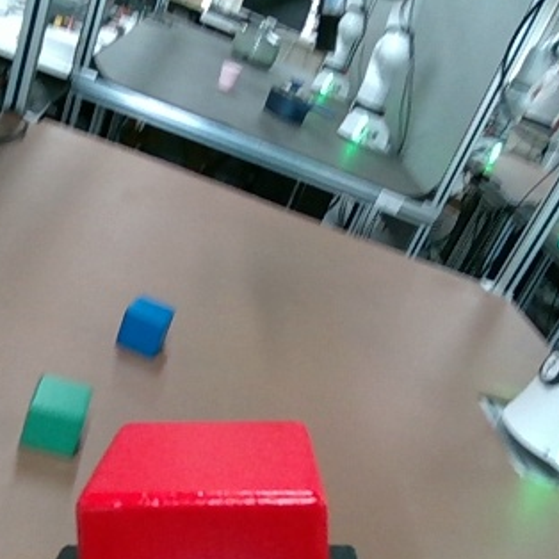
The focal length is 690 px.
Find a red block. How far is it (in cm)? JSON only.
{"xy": [202, 517], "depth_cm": 13.3}
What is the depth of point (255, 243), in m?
1.334
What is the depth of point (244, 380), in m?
0.881
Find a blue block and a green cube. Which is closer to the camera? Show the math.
Blue block: pixel (146, 321), depth: about 81.4 cm
Green cube: pixel (59, 403), depth: about 62.6 cm
Depths: 62.6 < 81.4
Closer to the camera: green cube
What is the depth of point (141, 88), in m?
2.157
